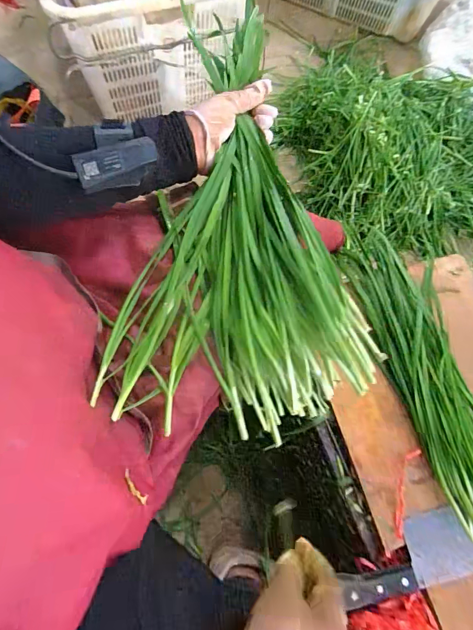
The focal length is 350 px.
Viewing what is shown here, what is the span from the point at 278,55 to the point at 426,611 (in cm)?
126.0

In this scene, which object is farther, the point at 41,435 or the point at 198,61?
the point at 198,61

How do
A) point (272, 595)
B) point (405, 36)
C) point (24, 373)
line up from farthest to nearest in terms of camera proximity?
point (405, 36)
point (272, 595)
point (24, 373)

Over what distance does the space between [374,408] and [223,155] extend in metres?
0.407

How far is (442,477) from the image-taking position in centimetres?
51.8

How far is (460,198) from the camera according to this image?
0.847 metres

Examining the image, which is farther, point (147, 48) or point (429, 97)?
point (429, 97)

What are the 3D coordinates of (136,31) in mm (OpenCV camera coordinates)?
(-213, -600, 622)

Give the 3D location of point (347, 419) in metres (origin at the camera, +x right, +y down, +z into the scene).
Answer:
(0.149, 0.136, 0.523)

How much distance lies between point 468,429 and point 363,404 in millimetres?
129

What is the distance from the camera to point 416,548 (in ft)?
1.662

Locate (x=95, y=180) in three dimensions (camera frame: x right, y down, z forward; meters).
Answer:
(-0.120, -0.115, 0.269)

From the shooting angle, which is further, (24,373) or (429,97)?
(429,97)

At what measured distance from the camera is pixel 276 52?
3.193 feet

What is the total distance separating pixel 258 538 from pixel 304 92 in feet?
3.521

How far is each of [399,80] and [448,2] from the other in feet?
1.533

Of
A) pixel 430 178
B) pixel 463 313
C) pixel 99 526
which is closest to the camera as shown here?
pixel 99 526

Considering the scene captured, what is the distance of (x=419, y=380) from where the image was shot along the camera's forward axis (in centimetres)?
52.0

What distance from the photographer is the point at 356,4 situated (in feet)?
3.100

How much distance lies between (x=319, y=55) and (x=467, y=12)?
1.846ft

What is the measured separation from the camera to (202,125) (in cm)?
31.5

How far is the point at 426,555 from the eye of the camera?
50.6 cm

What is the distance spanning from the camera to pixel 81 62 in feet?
2.035
